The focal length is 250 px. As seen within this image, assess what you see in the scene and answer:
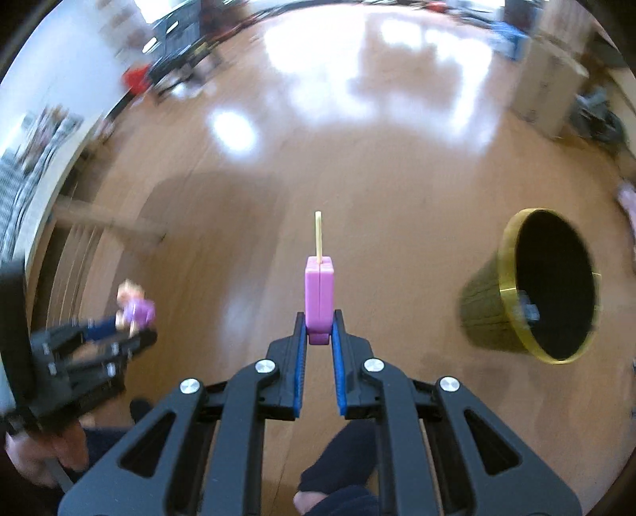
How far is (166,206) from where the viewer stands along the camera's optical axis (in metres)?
0.737

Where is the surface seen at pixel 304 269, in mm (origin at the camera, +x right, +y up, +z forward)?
(-35, -21, 569)

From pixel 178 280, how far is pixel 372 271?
0.533m

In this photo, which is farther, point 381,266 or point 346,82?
point 346,82

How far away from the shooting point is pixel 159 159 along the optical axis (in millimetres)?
865

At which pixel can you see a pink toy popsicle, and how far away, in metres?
(318, 295), 0.109 metres

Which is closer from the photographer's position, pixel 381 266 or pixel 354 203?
pixel 381 266

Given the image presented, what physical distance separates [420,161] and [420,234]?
23.8 cm

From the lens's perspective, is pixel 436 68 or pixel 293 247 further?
pixel 436 68

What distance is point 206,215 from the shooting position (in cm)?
68.0

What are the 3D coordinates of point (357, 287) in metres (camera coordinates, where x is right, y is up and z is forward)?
(0.085, -0.060, 0.531)

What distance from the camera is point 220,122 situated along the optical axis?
0.855 metres

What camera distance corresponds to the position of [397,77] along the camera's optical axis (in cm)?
78.9

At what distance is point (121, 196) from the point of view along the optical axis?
2.789ft

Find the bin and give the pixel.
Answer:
(534, 291)

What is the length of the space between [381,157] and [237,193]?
0.438 meters

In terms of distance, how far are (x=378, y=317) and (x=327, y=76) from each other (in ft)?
3.287

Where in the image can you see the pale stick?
(318, 237)

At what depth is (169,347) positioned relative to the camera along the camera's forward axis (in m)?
0.556

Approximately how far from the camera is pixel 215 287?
1.941 feet
